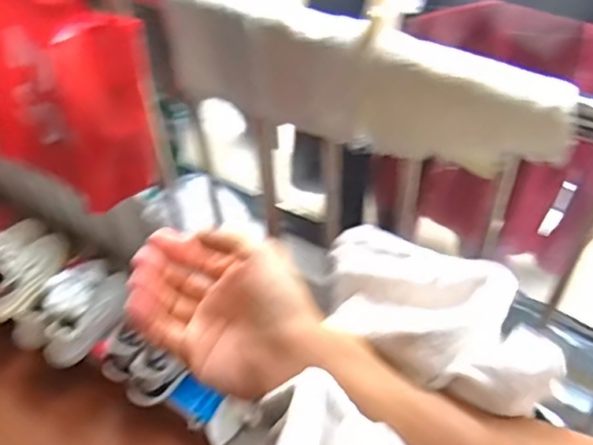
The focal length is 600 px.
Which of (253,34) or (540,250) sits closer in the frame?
(253,34)

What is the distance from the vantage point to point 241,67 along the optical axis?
865mm

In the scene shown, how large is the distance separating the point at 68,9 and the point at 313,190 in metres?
0.62

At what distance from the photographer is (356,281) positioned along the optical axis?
47.9 cm

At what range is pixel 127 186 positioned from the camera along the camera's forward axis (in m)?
1.19

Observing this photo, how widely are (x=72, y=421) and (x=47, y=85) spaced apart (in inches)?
34.36

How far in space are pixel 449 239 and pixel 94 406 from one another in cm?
97.7

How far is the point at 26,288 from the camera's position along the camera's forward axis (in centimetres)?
158.0

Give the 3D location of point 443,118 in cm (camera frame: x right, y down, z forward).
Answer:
(18.5, -13.2, 73.0)

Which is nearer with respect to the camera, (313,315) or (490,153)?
(313,315)

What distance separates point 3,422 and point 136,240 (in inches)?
21.65

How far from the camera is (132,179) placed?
118.9cm

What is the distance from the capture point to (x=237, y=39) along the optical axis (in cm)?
82.7

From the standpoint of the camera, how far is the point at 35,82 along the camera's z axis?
1.09 metres

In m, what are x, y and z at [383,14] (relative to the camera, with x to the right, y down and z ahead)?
(0.106, -0.254, 0.704)

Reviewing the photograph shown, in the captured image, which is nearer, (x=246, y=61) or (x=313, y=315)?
(x=313, y=315)

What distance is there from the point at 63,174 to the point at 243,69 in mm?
494

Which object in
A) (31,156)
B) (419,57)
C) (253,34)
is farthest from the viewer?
(31,156)

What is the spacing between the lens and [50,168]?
117.1cm

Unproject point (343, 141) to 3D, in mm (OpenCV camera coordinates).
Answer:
(70, -120, 859)

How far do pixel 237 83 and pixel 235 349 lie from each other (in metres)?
0.60

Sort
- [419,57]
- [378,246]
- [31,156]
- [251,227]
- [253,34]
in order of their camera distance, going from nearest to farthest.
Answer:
[378,246]
[419,57]
[253,34]
[31,156]
[251,227]

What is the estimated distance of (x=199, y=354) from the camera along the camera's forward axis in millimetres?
398
